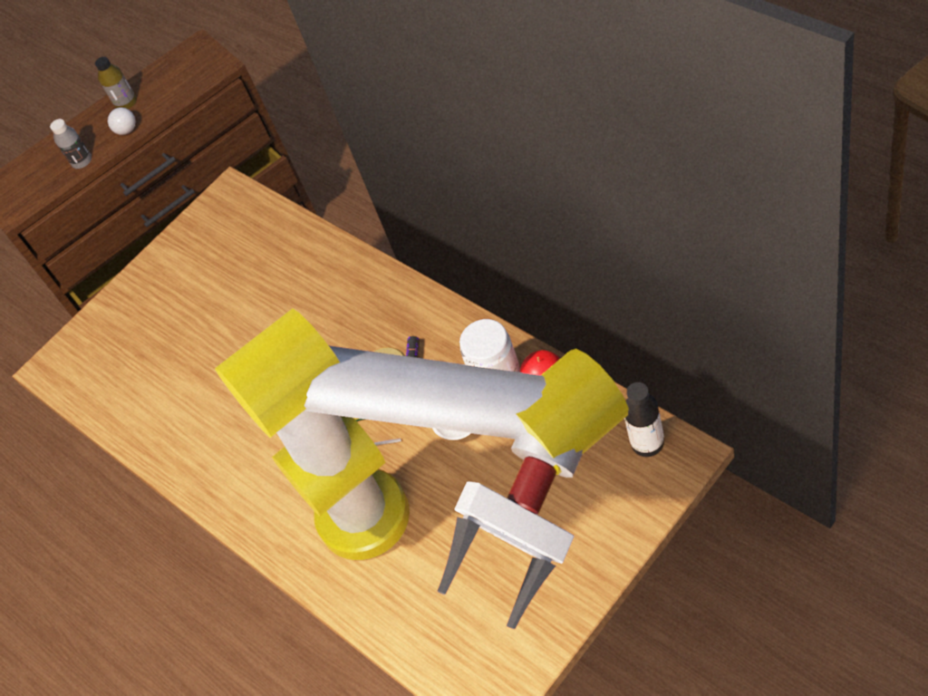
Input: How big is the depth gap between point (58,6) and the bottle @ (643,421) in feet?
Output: 7.3 feet
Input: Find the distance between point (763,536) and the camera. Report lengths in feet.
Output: 8.3 feet
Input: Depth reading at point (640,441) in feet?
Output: 6.1 feet
